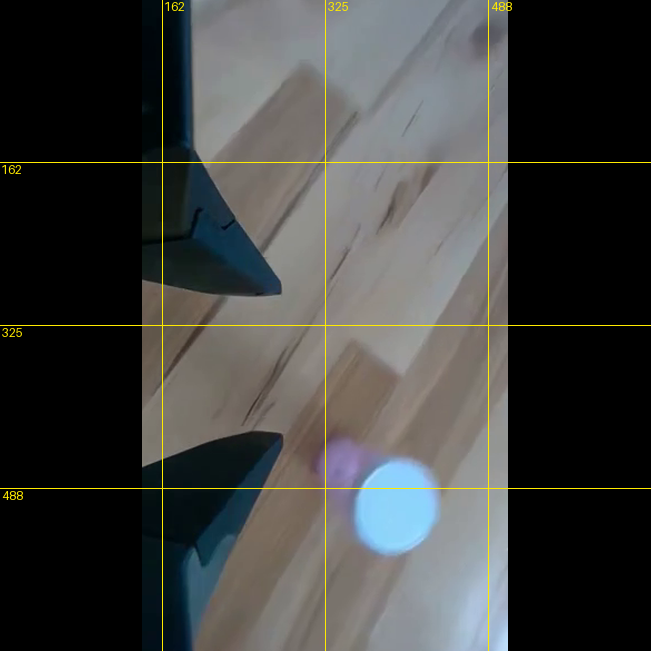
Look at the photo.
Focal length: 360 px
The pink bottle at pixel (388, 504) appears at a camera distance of 0.103 m.
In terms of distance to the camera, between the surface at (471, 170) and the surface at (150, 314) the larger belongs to the surface at (471, 170).
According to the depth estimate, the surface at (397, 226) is 0.186 m from the camera.
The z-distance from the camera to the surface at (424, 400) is 0.179 m.
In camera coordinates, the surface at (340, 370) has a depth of 0.170 m.
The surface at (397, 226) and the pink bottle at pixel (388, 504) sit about 0.134 m from each other.
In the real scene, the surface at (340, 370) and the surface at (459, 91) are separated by 0.173 m, point to point.
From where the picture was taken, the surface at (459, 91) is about 0.206 m away.
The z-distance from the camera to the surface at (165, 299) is 0.156 m.
